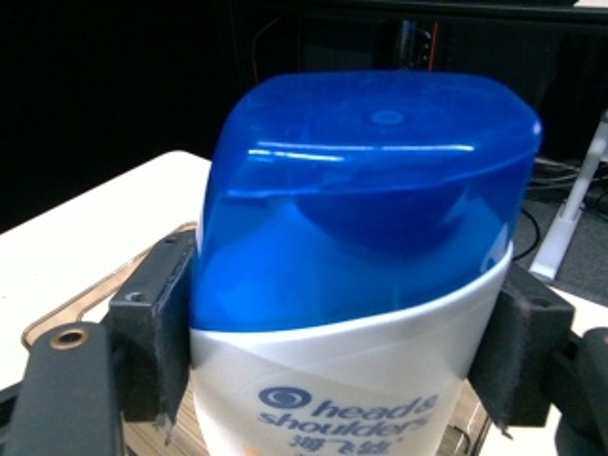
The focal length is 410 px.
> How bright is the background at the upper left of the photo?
Very dark, almost black
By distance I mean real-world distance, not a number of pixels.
> How far do you reckon the spot at pixel (517, 352) is from the spot at pixel (396, 384)?
Approximately 2.2 centimetres.
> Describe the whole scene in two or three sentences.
A white head & shoulders bottle with a glossy blue cap sits between the two dark jaws of a gripper. Behind it is a white surface with a wood-patterned, tray-like item on it. The background is mostly dark, with some cables and a pale bar on the right.
> So which is further, the spot at pixel (86, 50) or the spot at pixel (396, 384)?
I'd go with the spot at pixel (86, 50).
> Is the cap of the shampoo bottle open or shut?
Shut
